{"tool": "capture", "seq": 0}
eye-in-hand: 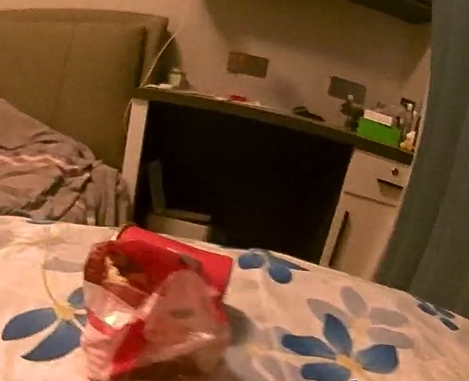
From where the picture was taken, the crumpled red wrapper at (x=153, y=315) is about 20 centimeters away.
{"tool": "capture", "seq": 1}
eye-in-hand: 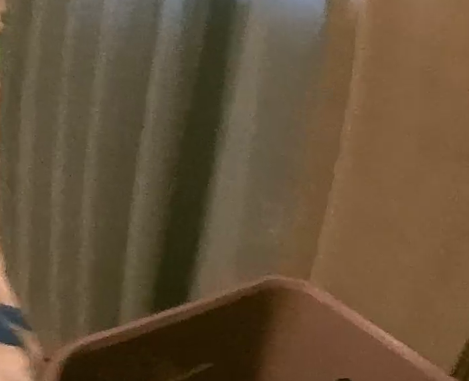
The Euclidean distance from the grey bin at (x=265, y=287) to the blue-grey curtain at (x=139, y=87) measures 39 centimeters.
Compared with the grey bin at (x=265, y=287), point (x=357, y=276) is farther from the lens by 7 centimeters.
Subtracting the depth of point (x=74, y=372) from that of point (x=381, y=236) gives 18 centimeters.
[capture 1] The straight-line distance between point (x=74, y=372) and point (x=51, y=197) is 66 centimeters.
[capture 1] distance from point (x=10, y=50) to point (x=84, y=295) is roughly 70 centimeters
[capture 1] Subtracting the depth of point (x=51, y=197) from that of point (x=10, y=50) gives 15 centimeters.
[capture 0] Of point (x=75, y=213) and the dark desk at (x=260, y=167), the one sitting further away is the dark desk at (x=260, y=167).
